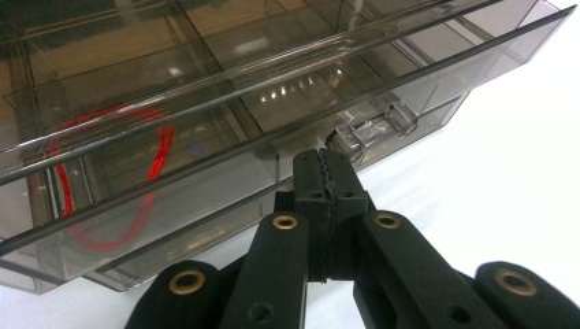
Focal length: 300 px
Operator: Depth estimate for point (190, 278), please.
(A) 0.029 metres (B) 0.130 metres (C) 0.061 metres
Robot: C
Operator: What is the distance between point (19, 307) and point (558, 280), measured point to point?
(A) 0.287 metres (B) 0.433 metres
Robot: A
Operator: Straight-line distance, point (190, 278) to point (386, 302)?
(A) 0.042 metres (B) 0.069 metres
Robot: A
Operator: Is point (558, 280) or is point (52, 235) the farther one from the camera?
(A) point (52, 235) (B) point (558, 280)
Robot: B
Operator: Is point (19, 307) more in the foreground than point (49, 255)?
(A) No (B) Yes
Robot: A
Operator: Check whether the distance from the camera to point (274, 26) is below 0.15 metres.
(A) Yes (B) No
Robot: B
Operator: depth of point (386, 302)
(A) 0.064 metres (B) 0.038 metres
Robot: A
